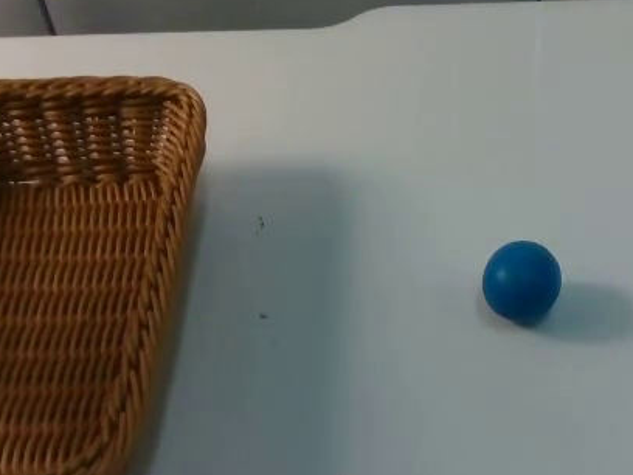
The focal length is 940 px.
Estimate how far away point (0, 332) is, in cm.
50.5
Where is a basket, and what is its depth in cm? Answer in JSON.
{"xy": [149, 322], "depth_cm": 44.3}
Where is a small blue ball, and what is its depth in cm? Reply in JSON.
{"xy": [520, 283], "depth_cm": 48.5}
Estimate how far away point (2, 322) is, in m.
0.509
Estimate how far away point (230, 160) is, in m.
0.601
